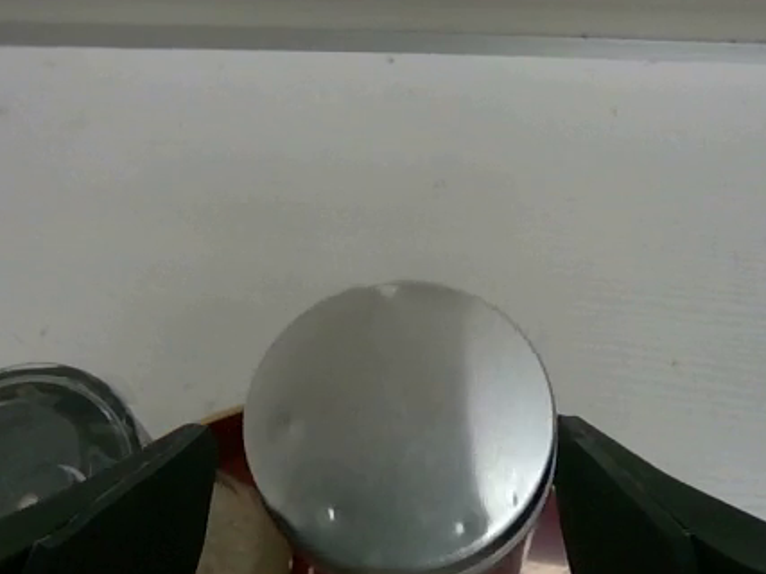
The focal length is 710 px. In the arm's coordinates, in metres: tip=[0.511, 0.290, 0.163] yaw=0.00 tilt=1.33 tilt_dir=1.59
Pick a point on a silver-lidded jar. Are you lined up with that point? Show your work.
Silver-lidded jar: at (399, 420)
Where the gripper would land if it went straight down: (381, 436)
Error right in the image ≈ 0.006 m
Error up in the image ≈ -0.005 m, after correcting for the viewing angle (in raw pixels, the point is above the landing spot)
Image right, in the arm's axes = (cos(yaw), sin(yaw)) = (cos(0.00), sin(0.00)) = (1.000, 0.000)
Image up, in the arm's axes = (-sin(yaw), cos(yaw)) = (0.000, 1.000)
Move = error right × image right + error up × image up = 0.006 × (1.000, 0.000) + (-0.005) × (0.000, 1.000) = (0.006, -0.005) m
Target = tip + move = (0.511, 0.290) + (0.006, -0.005) = (0.517, 0.285) m
Length of the move = √(0.006² + (-0.005)²) = 0.008 m
Lined up (within 0.02 m)? 0.008 < 0.02, so yes
